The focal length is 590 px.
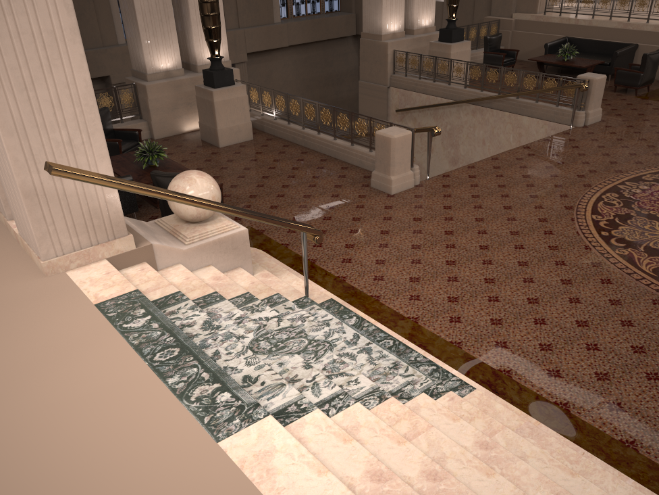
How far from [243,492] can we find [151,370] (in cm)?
117

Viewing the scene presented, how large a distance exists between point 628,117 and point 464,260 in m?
6.86

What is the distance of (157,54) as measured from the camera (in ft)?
36.9

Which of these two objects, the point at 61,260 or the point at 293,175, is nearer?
the point at 61,260

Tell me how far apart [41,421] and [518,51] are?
14849mm

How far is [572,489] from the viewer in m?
3.44

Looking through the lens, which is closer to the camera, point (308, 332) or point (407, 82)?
point (308, 332)

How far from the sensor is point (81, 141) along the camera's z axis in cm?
454

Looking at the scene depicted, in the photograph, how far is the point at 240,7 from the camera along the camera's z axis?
1919 centimetres

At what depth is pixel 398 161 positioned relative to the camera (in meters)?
8.41

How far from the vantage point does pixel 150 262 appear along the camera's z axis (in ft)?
17.0

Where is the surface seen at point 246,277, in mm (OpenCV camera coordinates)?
(-779, 285, 5607)

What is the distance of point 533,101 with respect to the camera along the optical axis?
11845 mm

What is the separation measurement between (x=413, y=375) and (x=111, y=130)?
7.73 meters

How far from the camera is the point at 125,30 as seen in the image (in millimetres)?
11384

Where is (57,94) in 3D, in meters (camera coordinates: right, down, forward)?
(-1.92, -1.07, 4.35)

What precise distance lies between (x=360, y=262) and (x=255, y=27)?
14.7 m

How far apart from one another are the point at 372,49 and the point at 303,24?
6673 millimetres

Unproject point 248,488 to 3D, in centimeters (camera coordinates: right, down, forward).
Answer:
(-38, 113, 271)

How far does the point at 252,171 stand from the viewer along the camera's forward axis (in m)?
9.62

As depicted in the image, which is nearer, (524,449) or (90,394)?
(90,394)

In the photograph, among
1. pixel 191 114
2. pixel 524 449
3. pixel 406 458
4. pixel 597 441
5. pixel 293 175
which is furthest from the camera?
pixel 191 114

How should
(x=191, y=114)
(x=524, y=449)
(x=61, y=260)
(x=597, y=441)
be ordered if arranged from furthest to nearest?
(x=191, y=114)
(x=61, y=260)
(x=597, y=441)
(x=524, y=449)
